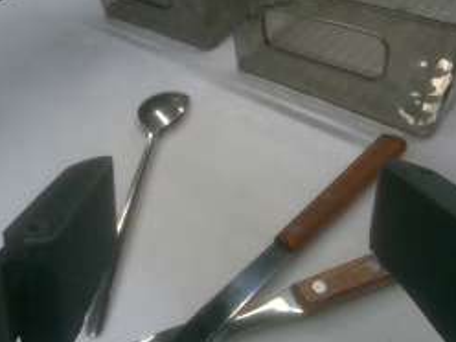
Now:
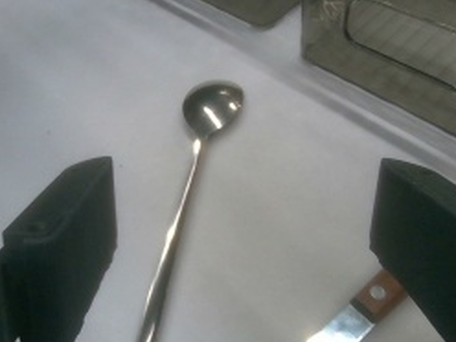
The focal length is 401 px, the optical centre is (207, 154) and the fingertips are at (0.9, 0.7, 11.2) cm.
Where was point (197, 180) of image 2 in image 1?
[148, 166]
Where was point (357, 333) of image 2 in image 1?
[279, 262]
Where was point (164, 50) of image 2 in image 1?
[123, 72]
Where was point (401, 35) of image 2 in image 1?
[312, 39]
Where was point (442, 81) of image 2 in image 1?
[341, 69]
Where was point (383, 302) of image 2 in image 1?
[298, 235]
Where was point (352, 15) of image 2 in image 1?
[270, 26]
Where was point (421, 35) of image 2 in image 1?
[326, 36]
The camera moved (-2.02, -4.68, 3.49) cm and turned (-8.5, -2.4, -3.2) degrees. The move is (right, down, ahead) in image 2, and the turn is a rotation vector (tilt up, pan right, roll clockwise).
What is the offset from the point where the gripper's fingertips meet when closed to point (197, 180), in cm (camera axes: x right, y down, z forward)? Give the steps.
Same point in image 1: (148, 166)
Lens distortion: small
Without the rotation = (148, 166) rotated by (8.5, 2.4, 3.2) degrees = (166, 104)
Parallax in y = 104 - 180 = -76 px
Pixels from centre = 104 - 154 = -50 px
Depth = (focal length · move down - pixels from centre · move ahead) / parallax = (401 · (-4.68) - (-50) · 3.49) / (-76) = (-1876.68 - (-174.5)) / (-76) = -1702.18 / (-76) = 22.4 cm
Right of the camera = (x - centre x) · depth / focal length = (197 - 207) · 22.4 / 401 = -0.6 cm
Down from the camera = (y - centre y) · depth / focal length = (180 - 154) · 22.4 / 401 = 1.5 cm
From the fingertips = (right, down, depth) - fingertips = (-0.6, 1.5, 22.4) - (0.9, 0.7, 11.2) = (-1.5, 0.8, 11.2) cm
Would closing now pinch that exact spot? no
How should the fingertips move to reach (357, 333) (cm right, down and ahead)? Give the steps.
Same point in image 1: (279, 262)
Lens distortion: small
Without the rotation = (279, 262) rotated by (8.5, 2.4, 3.2) degrees = (290, 205)
Parallax in y = 205 - 333 = -128 px
Pixels from centre = 205 - 154 = 51 px
Depth = (focal length · move down - pixels from centre · move ahead) / parallax = (401 · (-4.68) - 51 · 3.49) / (-128) = (-1876.68 - 177.99) / (-128) = -2054.67 / (-128) = 16.1 cm
Right of the camera = (x - centre x) · depth / focal length = (357 - 207) · 16.1 / 401 = 6.0 cm
Down from the camera = (y - centre y) · depth / focal length = (333 - 154) · 16.1 / 401 = 7.2 cm
From the fingertips = (right, down, depth) - fingertips = (6.0, 7.2, 16.1) - (0.9, 0.7, 11.2) = (5.1, 6.5, 4.9) cm
Would closing now pinch that exact spot? no
